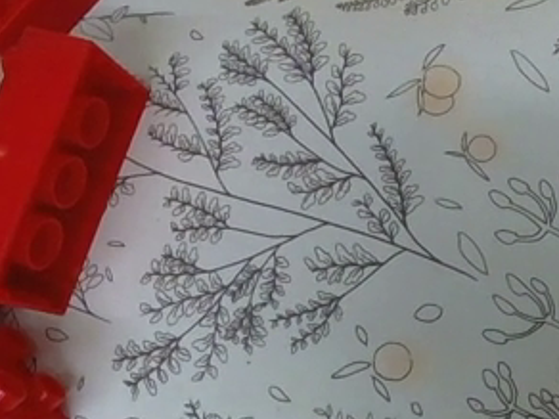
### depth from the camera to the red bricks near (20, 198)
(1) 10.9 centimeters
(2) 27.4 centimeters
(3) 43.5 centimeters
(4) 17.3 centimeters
(4)

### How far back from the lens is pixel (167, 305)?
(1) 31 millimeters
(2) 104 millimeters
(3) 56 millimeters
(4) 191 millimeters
(4)

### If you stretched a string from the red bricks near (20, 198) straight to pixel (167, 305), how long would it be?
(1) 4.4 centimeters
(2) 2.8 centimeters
(1)

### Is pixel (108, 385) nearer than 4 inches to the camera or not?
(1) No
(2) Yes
(1)

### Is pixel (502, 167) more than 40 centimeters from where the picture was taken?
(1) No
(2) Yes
(1)

